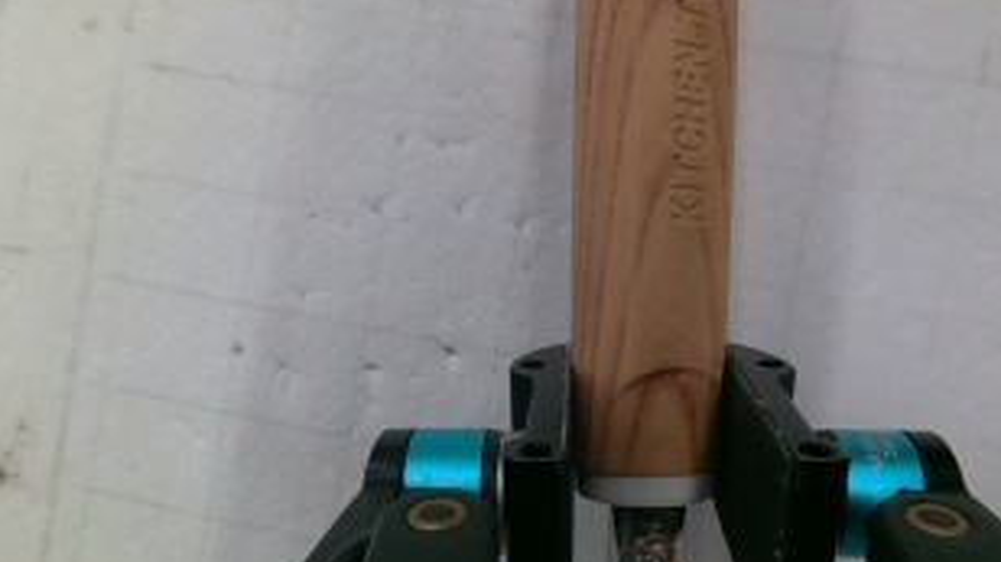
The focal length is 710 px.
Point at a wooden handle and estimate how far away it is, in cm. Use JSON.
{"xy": [658, 27], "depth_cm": 7.8}
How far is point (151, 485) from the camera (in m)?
0.13
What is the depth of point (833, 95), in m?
0.12
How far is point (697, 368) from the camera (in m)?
0.08
